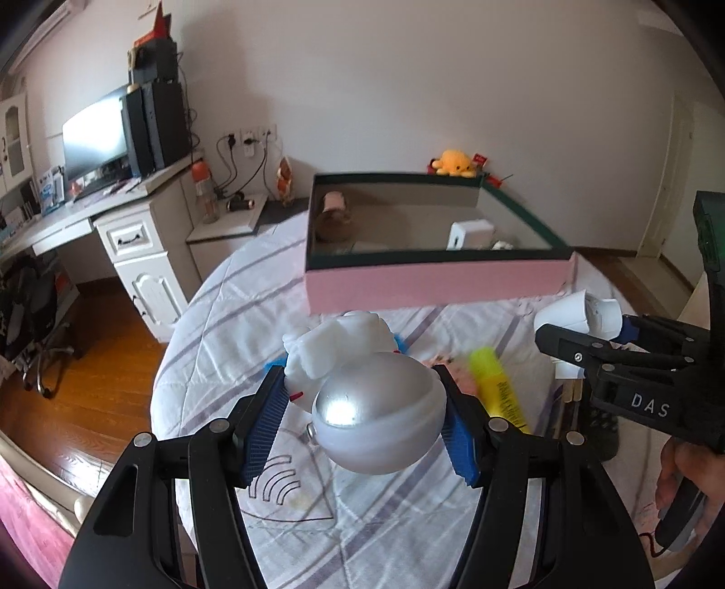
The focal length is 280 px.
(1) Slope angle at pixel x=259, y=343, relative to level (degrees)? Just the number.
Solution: 0
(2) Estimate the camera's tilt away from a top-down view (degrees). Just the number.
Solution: 51
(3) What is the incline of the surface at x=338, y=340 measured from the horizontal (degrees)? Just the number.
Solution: 14
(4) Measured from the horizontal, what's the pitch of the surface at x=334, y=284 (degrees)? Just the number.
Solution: 89
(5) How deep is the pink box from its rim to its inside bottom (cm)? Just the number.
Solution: 4.9
